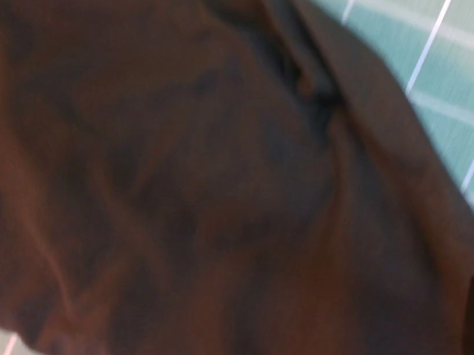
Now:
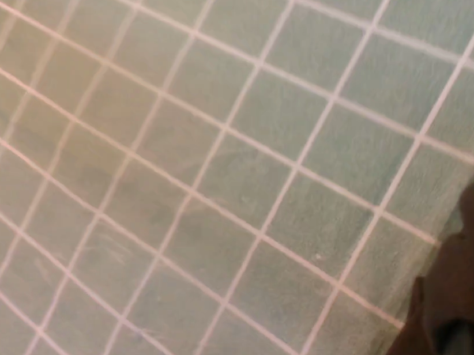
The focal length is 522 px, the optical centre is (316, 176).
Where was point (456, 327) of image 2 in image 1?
on the gripper
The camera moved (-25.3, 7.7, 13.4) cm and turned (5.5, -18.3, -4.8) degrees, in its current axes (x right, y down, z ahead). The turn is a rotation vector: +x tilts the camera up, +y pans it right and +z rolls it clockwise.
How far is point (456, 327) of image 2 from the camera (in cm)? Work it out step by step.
Match in image 1: it moves with the camera, so can't triangulate
Depth by eye ≈ 8.9 cm
